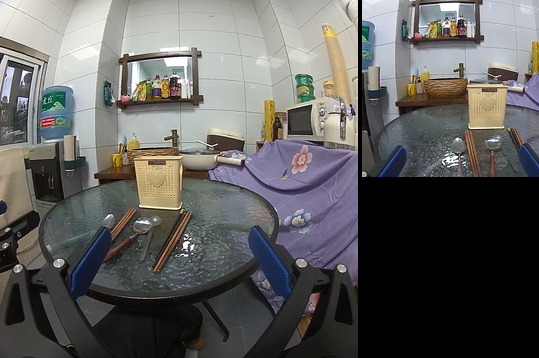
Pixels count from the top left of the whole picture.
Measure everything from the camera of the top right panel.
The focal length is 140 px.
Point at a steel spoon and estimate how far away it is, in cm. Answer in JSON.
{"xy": [459, 156], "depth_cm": 33.3}
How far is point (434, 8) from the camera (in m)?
1.268
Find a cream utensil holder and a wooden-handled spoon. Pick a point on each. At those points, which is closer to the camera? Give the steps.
Cream utensil holder: pixel (487, 109), depth ≈ 48.8 cm
Wooden-handled spoon: pixel (492, 156), depth ≈ 31.5 cm
Depths: 31.5 < 48.8
Answer: wooden-handled spoon
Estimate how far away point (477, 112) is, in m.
0.494
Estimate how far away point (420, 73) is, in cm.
142.9
